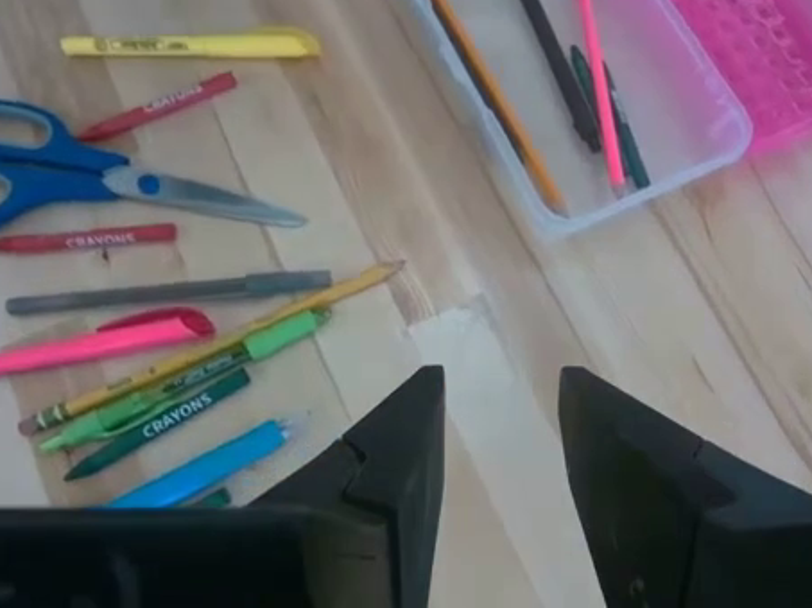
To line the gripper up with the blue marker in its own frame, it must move eleven centimetres down.
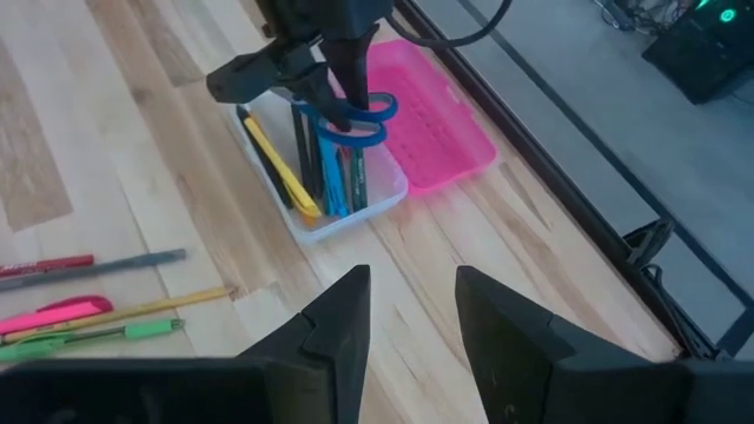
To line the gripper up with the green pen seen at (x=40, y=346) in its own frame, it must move fourteen centimetres down.
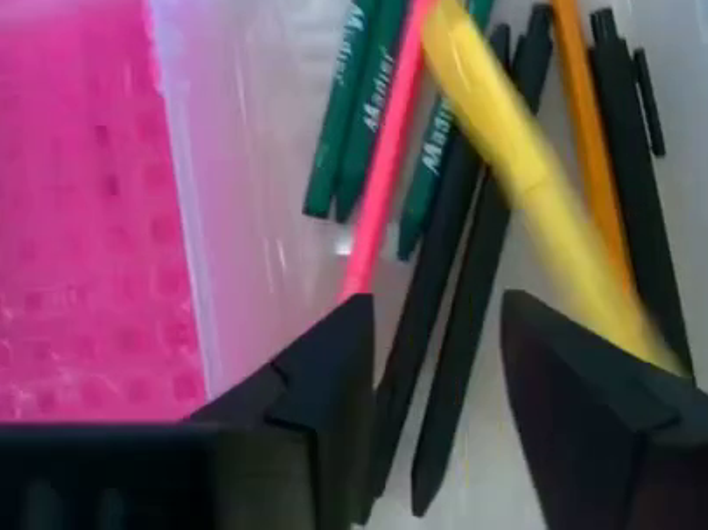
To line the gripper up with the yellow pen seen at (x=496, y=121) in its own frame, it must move three centimetres up.
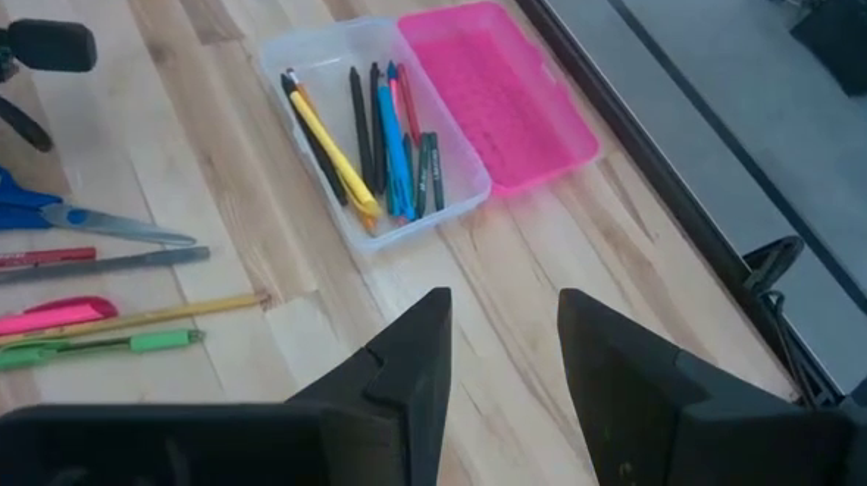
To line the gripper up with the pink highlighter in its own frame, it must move eleven centimetres down.
